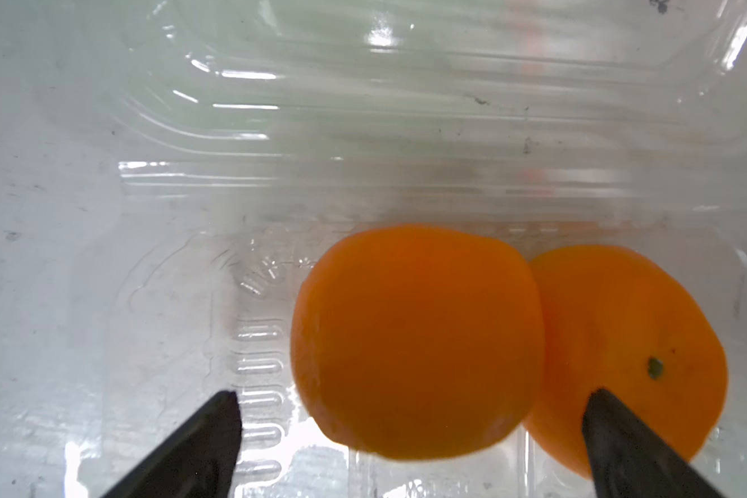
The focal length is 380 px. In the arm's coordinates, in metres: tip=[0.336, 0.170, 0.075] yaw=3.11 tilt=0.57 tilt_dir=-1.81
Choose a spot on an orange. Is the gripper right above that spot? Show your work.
Orange: pixel (631, 337)
Where the gripper would land: (415, 410)
Offset right in the image ≈ 0.070 m
Offset up in the image ≈ 0.011 m
Image right, in the arm's axes = (cos(yaw), sin(yaw)) = (cos(3.11), sin(3.11)) = (-1.000, 0.032)
Image up, in the arm's axes = (-sin(yaw), cos(yaw)) = (-0.032, -1.000)
Move = offset right × image right + offset up × image up = 0.070 × (-1.000, 0.032) + 0.011 × (-0.032, -1.000) = (-0.070, -0.009) m
Goal = tip + move = (0.336, 0.170) + (-0.070, -0.009) = (0.266, 0.161) m
Length of the move = √((-0.070)² + (-0.009)²) = 0.071 m
Lined up (within 0.02 m)? 0.071 ≥ 0.02, so no
